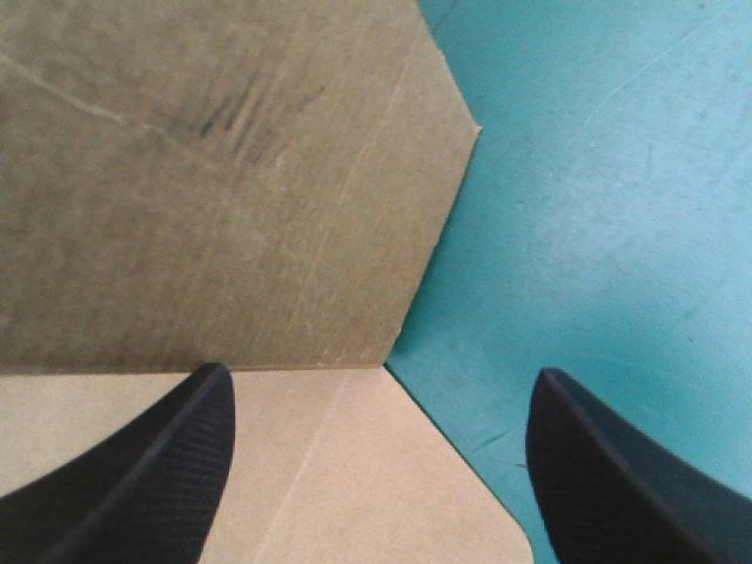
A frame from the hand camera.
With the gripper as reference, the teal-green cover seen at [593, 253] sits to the right.
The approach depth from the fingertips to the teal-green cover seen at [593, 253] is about ten centimetres.
